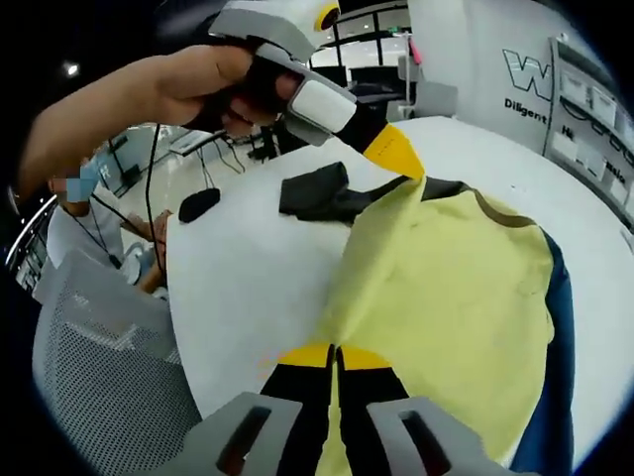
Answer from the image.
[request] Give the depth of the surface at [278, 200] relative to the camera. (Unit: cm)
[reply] Roughly 33.1 cm
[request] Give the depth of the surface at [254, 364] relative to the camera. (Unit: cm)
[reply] Roughly 15.3 cm
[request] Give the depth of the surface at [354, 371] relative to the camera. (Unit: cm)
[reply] Roughly 7.7 cm
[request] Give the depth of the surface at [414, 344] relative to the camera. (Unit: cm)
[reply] Roughly 14.5 cm
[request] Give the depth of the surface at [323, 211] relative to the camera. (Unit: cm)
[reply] Roughly 27.5 cm
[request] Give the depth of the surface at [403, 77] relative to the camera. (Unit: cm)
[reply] Roughly 171.4 cm
